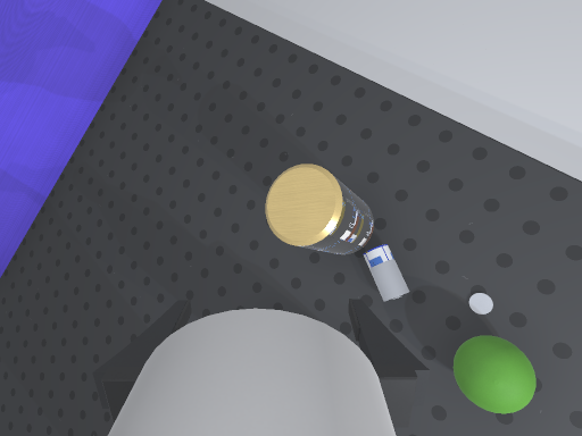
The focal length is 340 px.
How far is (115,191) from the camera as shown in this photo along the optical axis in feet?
1.78

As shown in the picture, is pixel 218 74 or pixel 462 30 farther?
pixel 462 30

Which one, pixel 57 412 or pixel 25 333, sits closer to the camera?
pixel 57 412

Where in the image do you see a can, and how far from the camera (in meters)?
(317, 211), 0.256 meters

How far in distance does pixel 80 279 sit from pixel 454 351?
54.2cm

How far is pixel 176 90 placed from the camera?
0.52 meters

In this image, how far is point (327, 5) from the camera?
153.9 cm

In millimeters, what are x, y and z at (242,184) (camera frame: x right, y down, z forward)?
(-62, -43, 439)

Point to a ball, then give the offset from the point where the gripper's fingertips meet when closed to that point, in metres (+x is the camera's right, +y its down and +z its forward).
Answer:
(495,374), offset (0.159, 0.073, 0.088)

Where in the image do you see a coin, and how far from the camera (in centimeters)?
(481, 303), 30.5 centimeters

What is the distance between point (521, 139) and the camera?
1.13 m

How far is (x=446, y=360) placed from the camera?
312mm

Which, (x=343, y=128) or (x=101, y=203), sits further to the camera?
(x=101, y=203)

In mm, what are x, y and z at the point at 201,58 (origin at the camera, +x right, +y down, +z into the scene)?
(-133, -238, 507)

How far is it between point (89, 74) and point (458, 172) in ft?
1.88

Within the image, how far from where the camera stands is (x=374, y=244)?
14.00 inches

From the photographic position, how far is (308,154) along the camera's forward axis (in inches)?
15.95

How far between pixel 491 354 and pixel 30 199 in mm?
714

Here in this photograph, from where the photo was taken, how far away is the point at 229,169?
45.2 cm

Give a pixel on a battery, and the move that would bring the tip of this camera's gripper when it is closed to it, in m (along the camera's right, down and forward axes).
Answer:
(385, 273), offset (0.100, 0.011, 0.161)

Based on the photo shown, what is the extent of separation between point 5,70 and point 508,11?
1.48m
